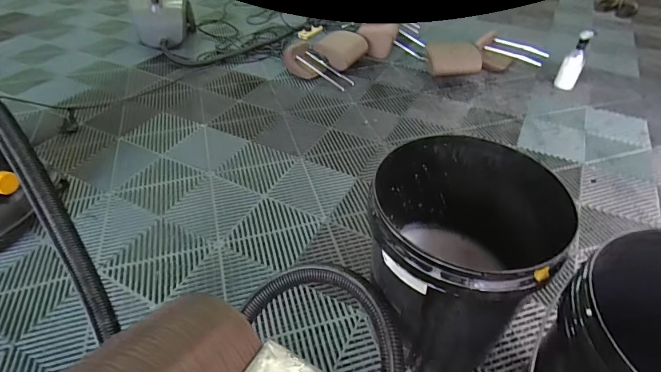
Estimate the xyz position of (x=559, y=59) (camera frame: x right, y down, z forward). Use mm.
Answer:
(996, -551, 1696)

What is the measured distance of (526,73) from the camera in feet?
5.358

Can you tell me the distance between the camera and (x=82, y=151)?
4.102 ft

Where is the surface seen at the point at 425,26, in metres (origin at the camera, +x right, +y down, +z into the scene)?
(0.506, -0.851, 2.084)

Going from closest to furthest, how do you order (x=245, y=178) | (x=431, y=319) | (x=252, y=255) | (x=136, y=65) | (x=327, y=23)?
(x=431, y=319), (x=252, y=255), (x=245, y=178), (x=136, y=65), (x=327, y=23)

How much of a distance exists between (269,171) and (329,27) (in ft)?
3.821

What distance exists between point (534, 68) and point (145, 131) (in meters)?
1.552

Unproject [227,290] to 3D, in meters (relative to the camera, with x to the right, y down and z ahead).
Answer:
(-0.233, 0.235, 0.879)

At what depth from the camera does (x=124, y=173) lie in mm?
1174

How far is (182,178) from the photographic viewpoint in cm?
115.7

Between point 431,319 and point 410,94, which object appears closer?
point 431,319

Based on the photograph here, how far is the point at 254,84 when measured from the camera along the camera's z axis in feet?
5.196

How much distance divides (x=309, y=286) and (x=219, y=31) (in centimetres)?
157.0

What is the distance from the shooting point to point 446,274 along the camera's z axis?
510 mm

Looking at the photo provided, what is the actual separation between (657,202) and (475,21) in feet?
4.697

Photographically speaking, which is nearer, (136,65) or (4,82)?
(4,82)

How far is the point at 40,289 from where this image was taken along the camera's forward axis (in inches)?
34.87

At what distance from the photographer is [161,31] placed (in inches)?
68.12

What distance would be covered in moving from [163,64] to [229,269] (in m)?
1.177

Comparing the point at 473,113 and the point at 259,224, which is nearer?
the point at 259,224

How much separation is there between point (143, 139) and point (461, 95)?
45.93 inches

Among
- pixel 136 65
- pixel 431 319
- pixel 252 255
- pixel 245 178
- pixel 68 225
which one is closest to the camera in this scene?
pixel 431 319

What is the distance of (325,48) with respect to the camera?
1647mm
